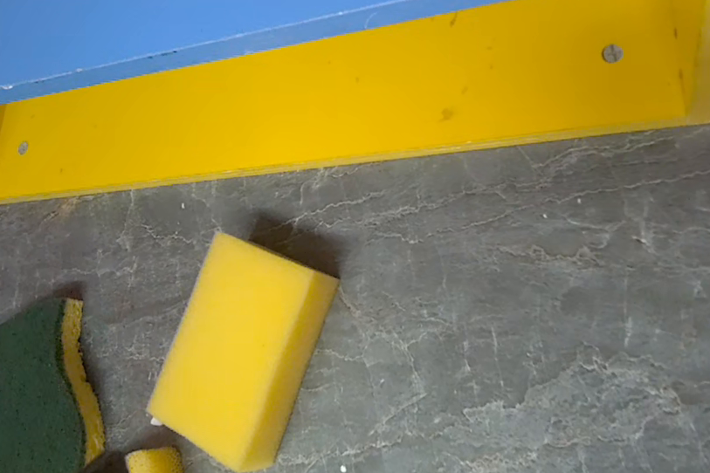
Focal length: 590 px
How much is the width of the pale yellow foam sponge at pixel column 237, row 359 (cm)? Round it.
7
What depth does the camera see the pale yellow foam sponge at pixel column 237, row 359 at (cm)? Round it.
31
